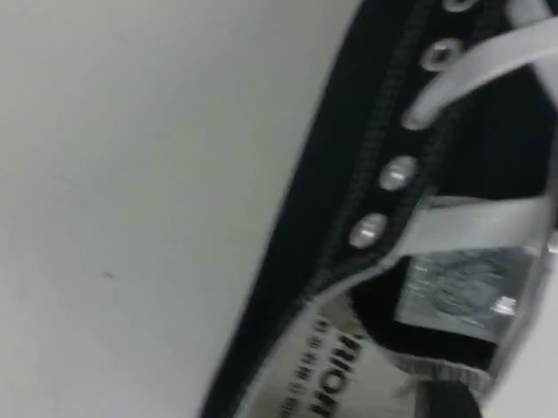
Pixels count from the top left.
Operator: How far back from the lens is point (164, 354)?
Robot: That's 27.2 centimeters.
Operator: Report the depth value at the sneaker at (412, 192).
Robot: That's 19.0 centimeters.
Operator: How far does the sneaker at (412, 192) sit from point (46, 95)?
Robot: Just about 13.7 centimeters.
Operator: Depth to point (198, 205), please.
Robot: That's 26.8 centimeters.
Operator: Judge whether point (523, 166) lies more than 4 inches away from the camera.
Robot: yes
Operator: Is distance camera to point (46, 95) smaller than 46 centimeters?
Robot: yes
